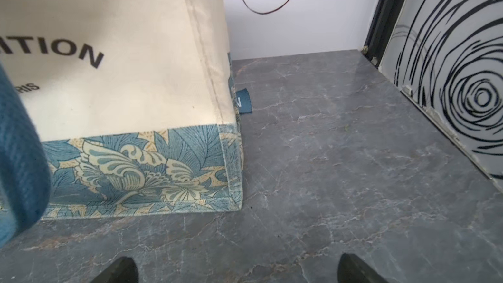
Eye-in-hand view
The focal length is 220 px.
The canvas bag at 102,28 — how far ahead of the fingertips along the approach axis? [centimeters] approximately 6.5 centimeters
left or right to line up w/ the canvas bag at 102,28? left
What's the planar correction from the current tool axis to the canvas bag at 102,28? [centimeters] 7.3 centimeters left; 8.7 centimeters up
